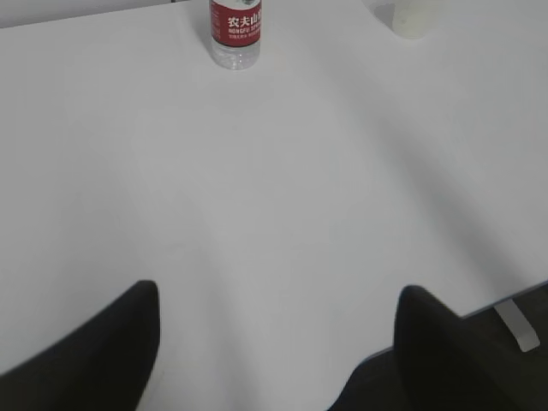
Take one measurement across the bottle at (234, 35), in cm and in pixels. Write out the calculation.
Real size ≈ 6.0 cm
Endpoints: (211, 35), (259, 35)
Size in pixels = 259 - 211 = 48 px
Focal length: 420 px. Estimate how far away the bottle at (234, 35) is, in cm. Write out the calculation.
Depth = focal length · real size / size in pixels = 420 · 6.0 / 48 = 52.5 cm
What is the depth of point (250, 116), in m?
0.511
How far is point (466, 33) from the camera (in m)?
0.642
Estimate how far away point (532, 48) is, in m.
0.623
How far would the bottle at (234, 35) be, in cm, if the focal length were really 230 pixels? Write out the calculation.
Depth = focal length · real size / size in pixels = 230 · 6.0 / 48 = 28.8 cm
